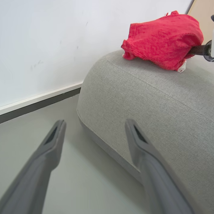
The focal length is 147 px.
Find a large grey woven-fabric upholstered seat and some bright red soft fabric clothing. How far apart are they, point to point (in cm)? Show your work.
Large grey woven-fabric upholstered seat: at (185, 117), depth ≈ 30.4 cm
Bright red soft fabric clothing: at (162, 42), depth ≈ 33.3 cm
Gap across the image ≈ 17.4 cm
Depth gap = 33.3 − 30.4 = 2.9 cm
Straight-line distance = √(gap across the image² + depth gap²) = √(17.4² + 2.9²) = 17.6 cm
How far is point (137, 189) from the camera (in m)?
0.479
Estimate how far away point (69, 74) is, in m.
0.701
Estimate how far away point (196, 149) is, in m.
0.295
